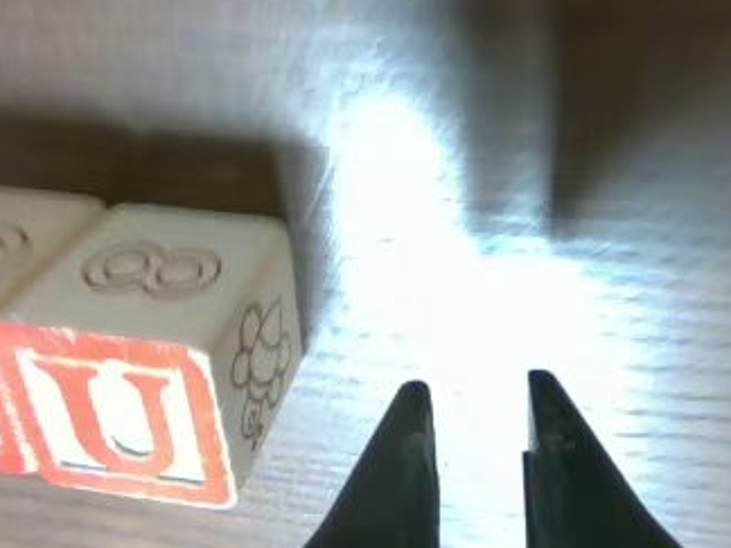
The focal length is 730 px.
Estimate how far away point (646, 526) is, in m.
0.06
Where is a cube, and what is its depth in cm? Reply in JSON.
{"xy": [147, 334], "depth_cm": 8.9}
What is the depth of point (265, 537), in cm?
15.3
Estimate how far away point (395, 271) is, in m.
0.12
